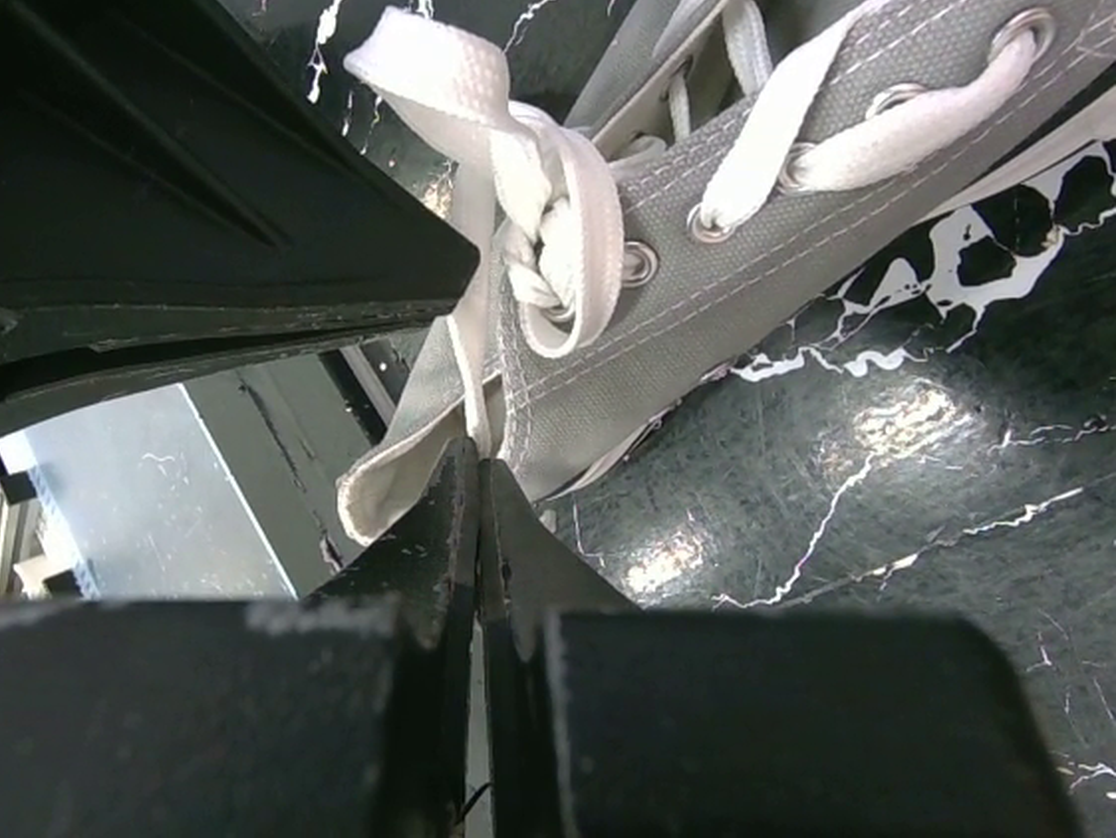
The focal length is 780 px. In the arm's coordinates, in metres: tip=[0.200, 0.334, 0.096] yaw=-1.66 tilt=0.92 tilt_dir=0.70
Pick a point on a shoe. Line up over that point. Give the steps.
Shoe: pixel (840, 64)
Where the gripper would land: (555, 438)
Gap right in the picture: about 0.052 m
Gap up in the picture: about 0.071 m
Picture right, in the arm's axes = (cos(yaw), sin(yaw)) = (cos(-1.66), sin(-1.66)) = (-0.089, -0.996)
Picture up, in the arm's axes = (-sin(yaw), cos(yaw)) = (0.996, -0.089)
Move = gap right * picture right + gap up * picture up = 0.052 * (-0.089, -0.996) + 0.071 * (0.996, -0.089) = (0.066, -0.058) m
Target = tip + move = (0.200, 0.334) + (0.066, -0.058) = (0.266, 0.276) m
Distance to move = sqrt(0.066^2 + (-0.058)^2) = 0.088 m
Lined up before the move (within 0.02 m)? 0.088 >= 0.02, so no
